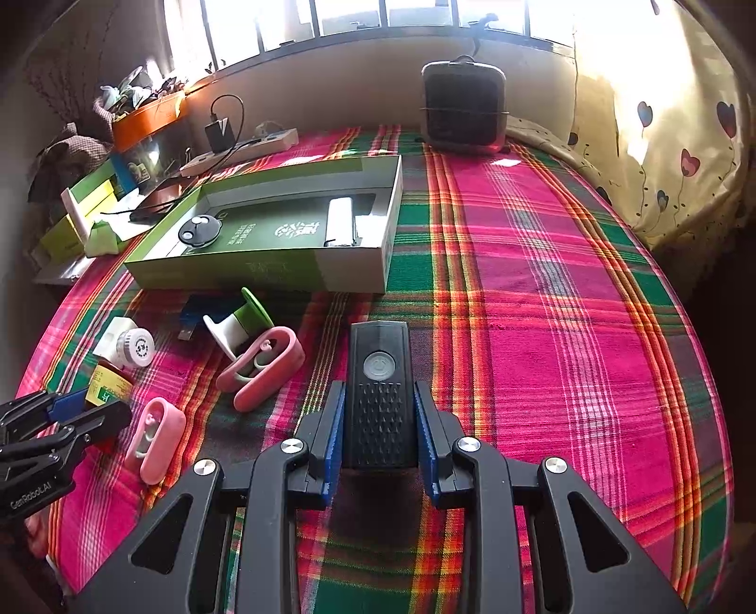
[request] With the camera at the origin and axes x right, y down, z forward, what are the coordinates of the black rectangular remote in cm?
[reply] (0.1, 3.4, 10.5)
